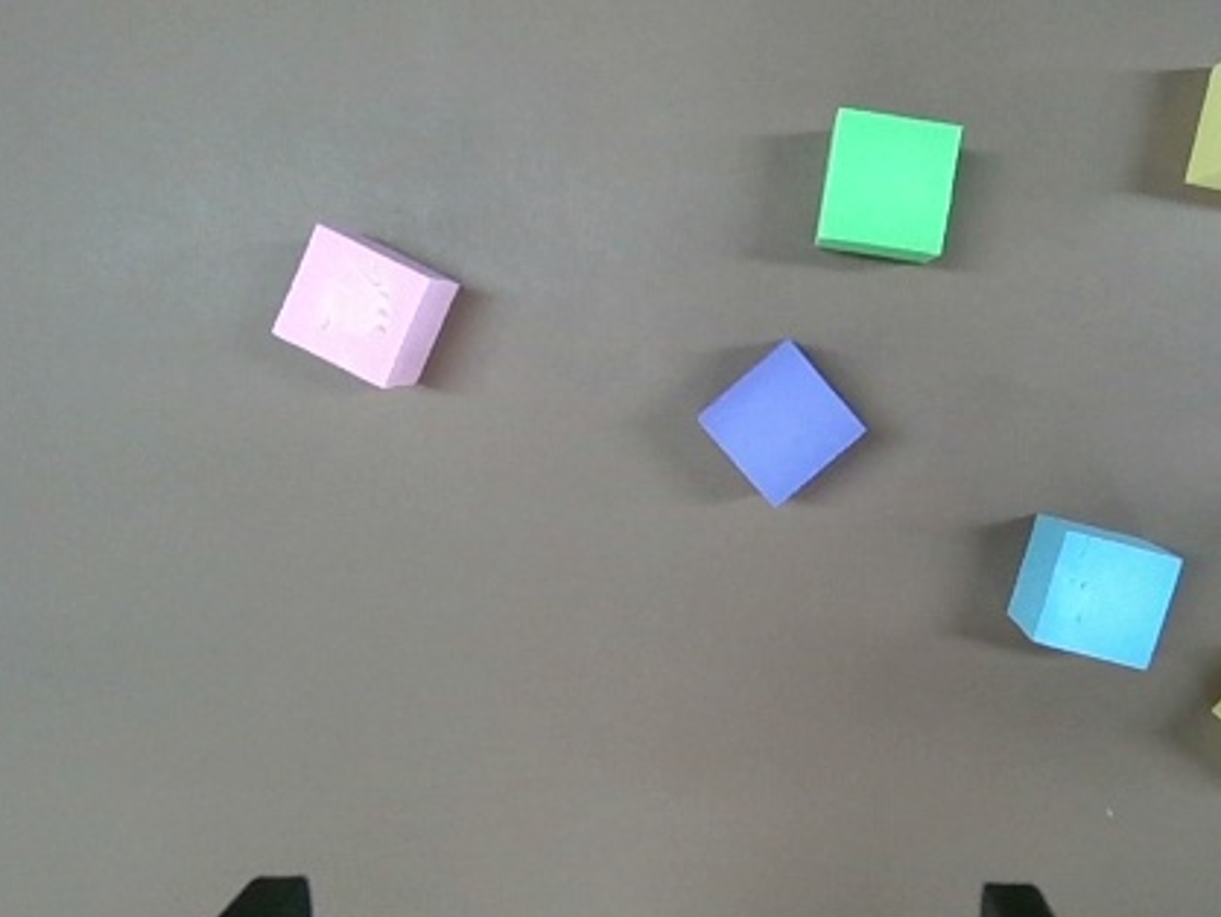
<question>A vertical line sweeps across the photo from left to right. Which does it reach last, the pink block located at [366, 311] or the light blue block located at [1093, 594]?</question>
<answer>the light blue block</answer>
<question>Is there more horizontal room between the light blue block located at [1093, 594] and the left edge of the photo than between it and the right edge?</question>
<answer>yes</answer>
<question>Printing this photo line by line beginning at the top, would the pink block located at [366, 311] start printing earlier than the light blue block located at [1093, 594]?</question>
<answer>yes</answer>
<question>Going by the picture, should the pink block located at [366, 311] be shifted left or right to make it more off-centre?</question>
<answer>left</answer>
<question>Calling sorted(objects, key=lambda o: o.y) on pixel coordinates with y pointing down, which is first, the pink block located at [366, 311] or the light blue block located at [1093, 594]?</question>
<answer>the pink block</answer>
